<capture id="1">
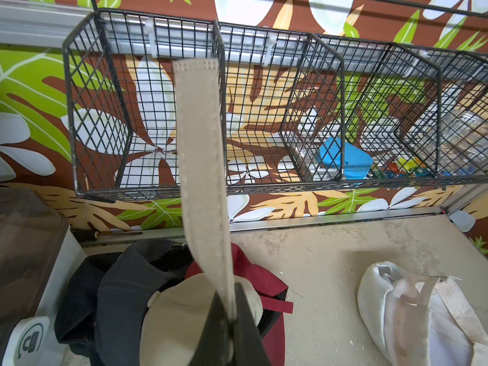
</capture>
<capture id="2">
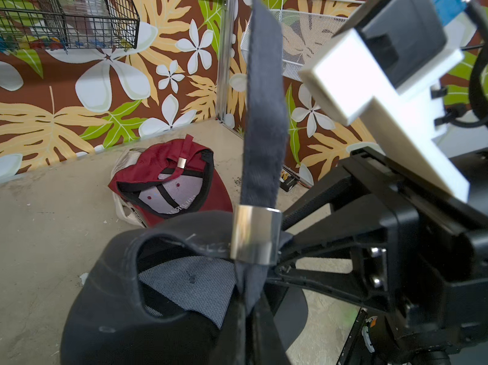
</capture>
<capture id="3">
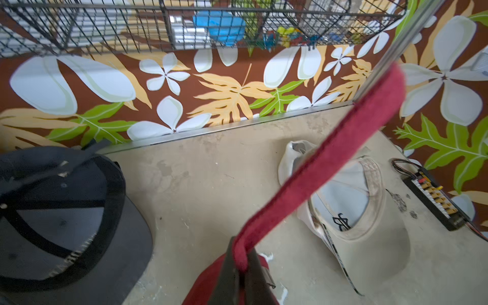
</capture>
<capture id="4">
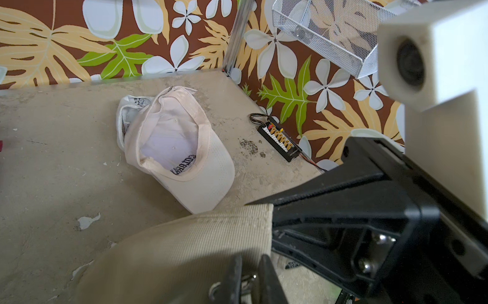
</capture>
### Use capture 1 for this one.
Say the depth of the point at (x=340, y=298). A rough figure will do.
18 inches

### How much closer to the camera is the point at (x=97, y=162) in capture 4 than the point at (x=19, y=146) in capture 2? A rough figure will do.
3 inches

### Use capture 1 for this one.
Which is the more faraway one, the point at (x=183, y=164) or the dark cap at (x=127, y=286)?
the dark cap at (x=127, y=286)

